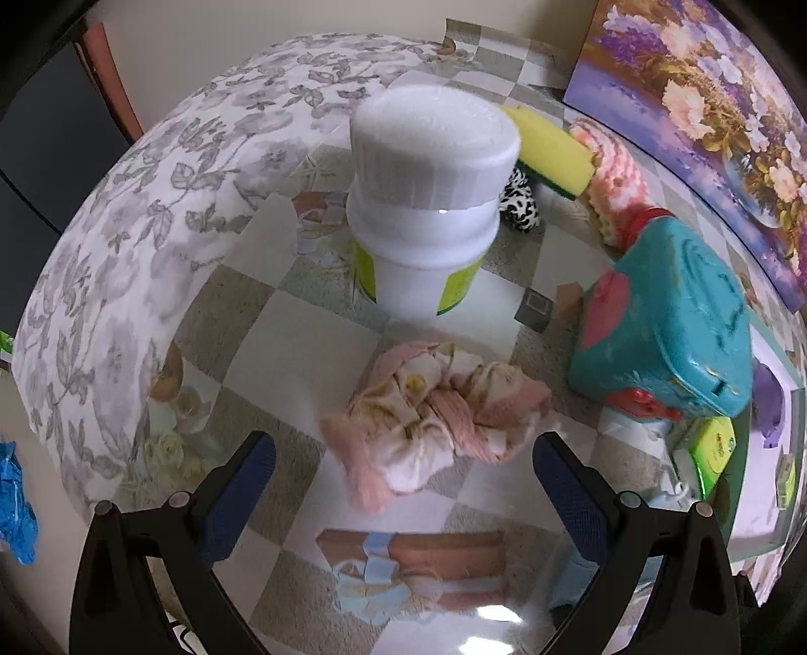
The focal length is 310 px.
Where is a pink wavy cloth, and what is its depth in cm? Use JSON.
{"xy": [618, 189], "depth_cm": 15.6}
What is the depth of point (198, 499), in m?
0.06
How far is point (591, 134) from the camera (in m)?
0.17
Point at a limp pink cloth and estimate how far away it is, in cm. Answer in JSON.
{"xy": [433, 403], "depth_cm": 12.3}
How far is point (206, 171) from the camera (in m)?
0.20
